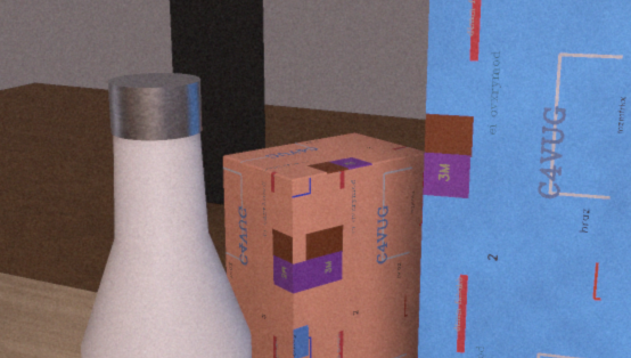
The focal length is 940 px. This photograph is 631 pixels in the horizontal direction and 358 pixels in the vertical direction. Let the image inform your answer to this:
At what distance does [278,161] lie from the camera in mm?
488

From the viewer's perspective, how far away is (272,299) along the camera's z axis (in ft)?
1.590

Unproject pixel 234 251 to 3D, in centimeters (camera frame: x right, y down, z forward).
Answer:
(-4.4, 3.9, 50.7)

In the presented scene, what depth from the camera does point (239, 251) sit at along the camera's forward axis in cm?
50.3

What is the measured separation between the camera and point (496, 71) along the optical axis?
412 mm

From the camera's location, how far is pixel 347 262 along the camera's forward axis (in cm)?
48.8

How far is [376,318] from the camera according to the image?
509 millimetres

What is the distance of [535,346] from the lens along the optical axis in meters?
0.438

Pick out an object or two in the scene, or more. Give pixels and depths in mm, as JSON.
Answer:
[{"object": "bottle", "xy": [164, 300], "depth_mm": 309}, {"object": "box", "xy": [327, 290], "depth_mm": 483}]

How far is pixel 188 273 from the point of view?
12.33 inches

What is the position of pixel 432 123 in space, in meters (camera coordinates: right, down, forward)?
(0.053, -0.025, 0.426)
